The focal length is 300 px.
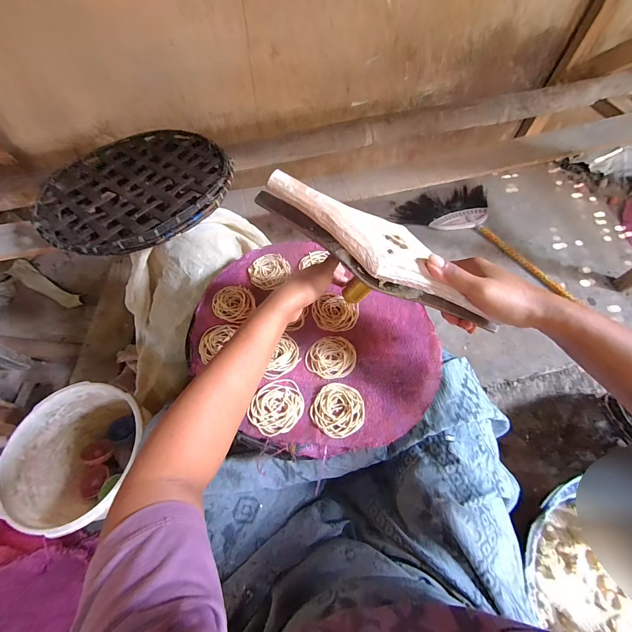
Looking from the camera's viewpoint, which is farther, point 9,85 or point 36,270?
point 36,270

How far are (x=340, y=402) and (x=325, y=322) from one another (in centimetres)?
12.5

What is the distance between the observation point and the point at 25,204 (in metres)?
0.658

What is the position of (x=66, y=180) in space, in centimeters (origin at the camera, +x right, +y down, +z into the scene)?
(-51.6, -27.9, 62.6)

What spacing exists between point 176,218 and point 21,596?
78.6 centimetres

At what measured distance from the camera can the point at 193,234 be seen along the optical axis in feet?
1.748

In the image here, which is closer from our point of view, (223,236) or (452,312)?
(452,312)

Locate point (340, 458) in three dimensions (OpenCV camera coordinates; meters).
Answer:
(0.036, 0.207, 0.439)

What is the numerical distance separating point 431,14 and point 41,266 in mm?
1419

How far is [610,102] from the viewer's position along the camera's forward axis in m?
0.841

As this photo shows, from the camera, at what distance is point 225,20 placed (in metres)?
0.755

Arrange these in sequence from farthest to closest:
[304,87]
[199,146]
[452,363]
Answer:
[304,87], [199,146], [452,363]

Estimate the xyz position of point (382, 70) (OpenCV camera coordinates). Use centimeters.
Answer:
(19.0, -70.1, 88.8)

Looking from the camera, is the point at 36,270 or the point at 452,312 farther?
the point at 36,270

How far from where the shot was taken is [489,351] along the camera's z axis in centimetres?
84.3

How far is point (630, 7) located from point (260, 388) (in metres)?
1.378

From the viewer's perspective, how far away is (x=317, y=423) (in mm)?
385

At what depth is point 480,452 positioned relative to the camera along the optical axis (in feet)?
1.475

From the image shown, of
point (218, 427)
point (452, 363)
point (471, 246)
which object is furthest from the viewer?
point (471, 246)

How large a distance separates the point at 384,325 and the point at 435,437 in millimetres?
188

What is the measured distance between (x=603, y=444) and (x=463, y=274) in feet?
2.606

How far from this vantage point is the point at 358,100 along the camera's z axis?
0.941 meters

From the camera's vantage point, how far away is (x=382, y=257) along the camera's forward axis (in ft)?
1.047
